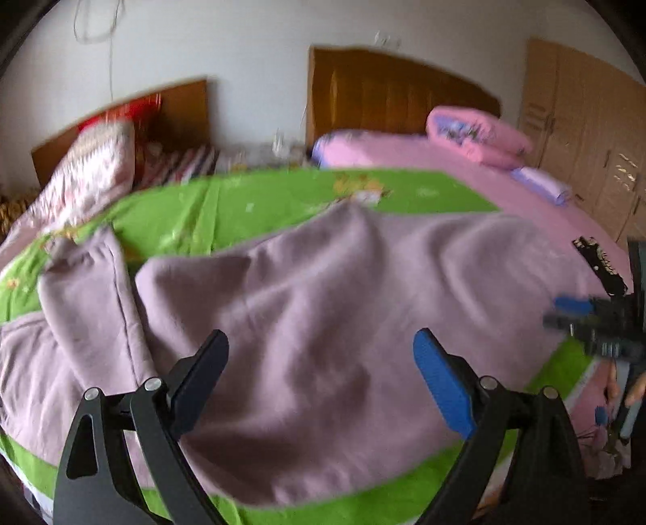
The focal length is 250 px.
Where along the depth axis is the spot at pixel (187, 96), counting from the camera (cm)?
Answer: Around 102.0 cm
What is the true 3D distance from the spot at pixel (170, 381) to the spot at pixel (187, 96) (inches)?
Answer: Around 60.9 in
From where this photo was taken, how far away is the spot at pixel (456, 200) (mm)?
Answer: Around 448 mm
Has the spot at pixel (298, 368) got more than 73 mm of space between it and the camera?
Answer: Yes
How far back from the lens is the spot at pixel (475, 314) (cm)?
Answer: Around 20.2 cm
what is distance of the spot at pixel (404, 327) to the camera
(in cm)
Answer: Around 19.5 cm
